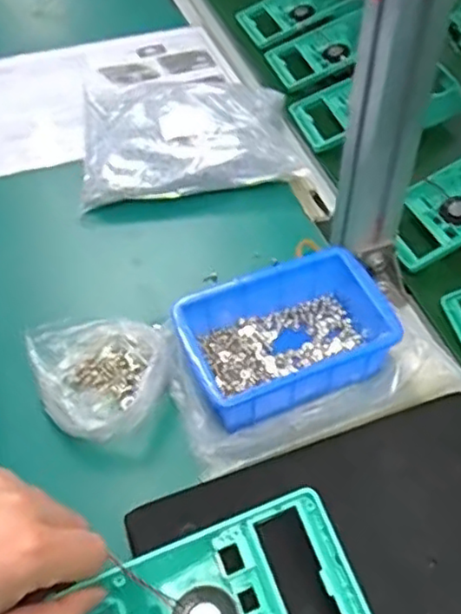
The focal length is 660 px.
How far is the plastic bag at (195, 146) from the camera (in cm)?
67.2
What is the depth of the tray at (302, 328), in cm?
49.5
